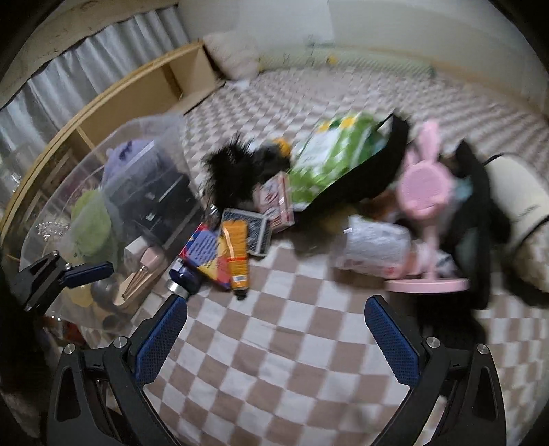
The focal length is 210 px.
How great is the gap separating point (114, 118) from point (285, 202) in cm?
94.3

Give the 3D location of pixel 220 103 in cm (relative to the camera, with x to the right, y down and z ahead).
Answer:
(-23.8, -55.4, 74.2)

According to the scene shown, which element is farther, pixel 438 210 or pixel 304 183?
pixel 304 183

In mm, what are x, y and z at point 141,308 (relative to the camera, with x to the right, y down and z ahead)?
(-243, 131, 309)

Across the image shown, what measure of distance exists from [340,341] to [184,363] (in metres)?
0.217

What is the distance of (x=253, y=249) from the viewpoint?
31.8 centimetres

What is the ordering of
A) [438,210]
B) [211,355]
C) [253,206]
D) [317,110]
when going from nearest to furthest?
[438,210]
[211,355]
[253,206]
[317,110]

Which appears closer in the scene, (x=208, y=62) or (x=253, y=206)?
(x=253, y=206)

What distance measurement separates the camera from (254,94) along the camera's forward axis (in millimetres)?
724

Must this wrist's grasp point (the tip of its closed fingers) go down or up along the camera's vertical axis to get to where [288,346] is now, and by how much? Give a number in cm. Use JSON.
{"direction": "down", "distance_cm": 10.0}

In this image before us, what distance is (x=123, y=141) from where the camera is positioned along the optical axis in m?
0.339

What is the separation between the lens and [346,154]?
0.874 ft

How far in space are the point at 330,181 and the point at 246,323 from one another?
0.712 feet

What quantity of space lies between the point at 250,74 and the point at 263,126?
593 mm

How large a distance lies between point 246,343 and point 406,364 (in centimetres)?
22.8

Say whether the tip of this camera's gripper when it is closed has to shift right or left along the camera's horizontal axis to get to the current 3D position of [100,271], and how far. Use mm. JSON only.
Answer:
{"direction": "left", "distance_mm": 168}

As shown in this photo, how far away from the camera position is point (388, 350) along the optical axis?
7.8cm

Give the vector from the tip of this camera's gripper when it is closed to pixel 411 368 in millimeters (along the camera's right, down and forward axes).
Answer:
(50, 14, -72)

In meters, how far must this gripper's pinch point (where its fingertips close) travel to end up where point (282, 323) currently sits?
0.148

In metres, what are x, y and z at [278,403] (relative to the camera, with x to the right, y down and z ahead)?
(0.001, 0.200, 0.194)

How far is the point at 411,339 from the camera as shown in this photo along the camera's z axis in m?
0.066

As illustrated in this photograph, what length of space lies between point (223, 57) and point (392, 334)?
1.113 m

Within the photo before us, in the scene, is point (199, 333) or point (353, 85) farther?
point (353, 85)

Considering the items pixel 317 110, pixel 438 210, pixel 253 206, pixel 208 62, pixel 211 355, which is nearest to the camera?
pixel 438 210

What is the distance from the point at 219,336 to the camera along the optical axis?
0.262 meters

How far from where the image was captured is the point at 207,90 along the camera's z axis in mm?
850

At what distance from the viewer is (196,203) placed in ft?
1.222
